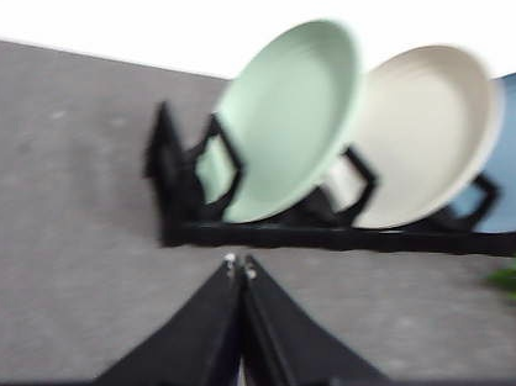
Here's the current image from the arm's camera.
Moving forward 58 centimetres along where it's aimed, does the hand stay short of the rack seen at (190, 221)?
no
How far is the green plate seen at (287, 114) from the end of the gripper fingers? Round it. Don't use digits.
forty centimetres
For alignment with the rack seen at (190, 221), is a rightward move of the end effector required?
no
